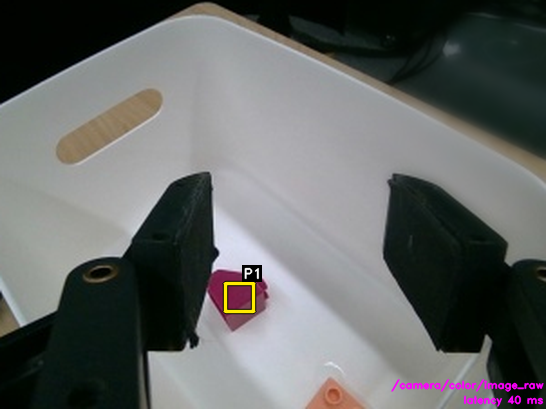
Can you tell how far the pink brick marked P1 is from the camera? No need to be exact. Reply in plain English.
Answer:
257 mm, roughly.
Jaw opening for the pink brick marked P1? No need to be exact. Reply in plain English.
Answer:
33 mm
